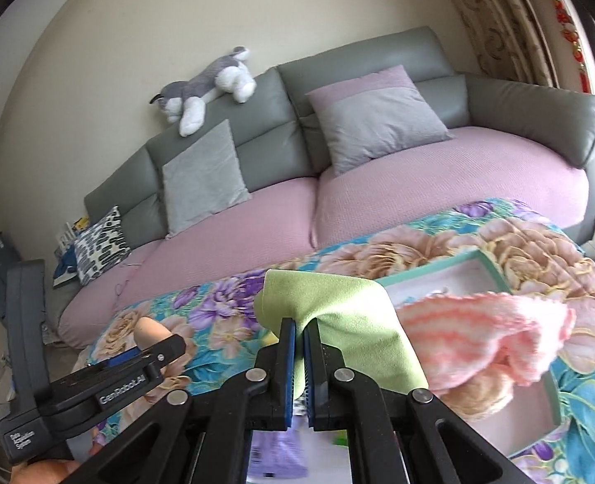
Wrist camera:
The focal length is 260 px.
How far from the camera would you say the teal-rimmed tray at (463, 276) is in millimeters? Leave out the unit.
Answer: 266
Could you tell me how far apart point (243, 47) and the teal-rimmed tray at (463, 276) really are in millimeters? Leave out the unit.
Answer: 1360
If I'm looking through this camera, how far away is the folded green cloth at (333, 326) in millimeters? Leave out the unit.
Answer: 120
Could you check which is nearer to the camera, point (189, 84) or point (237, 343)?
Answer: point (237, 343)
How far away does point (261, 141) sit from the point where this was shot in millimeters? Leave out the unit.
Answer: 993
